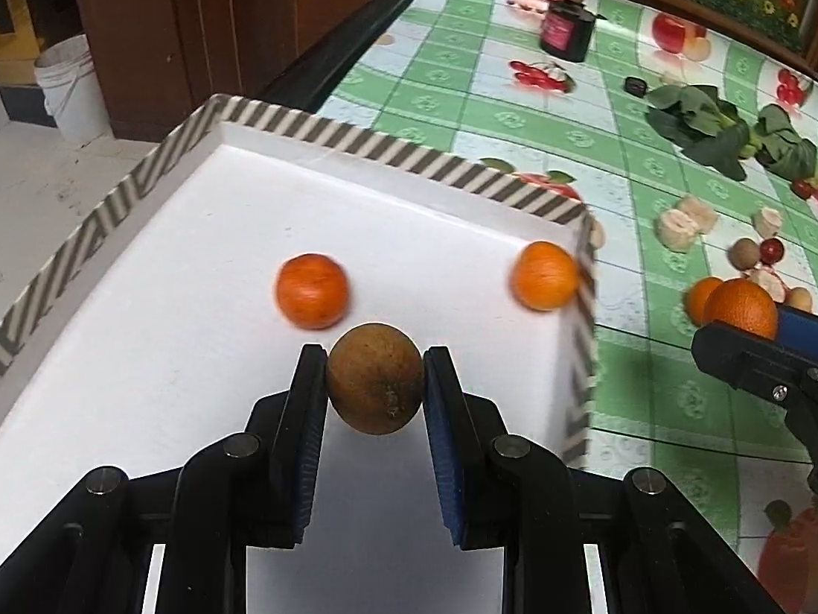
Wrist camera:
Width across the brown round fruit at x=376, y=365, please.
23 mm
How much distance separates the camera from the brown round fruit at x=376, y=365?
107 mm
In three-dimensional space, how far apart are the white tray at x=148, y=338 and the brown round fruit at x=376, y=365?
125 mm
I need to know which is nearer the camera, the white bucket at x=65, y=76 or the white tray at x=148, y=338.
the white tray
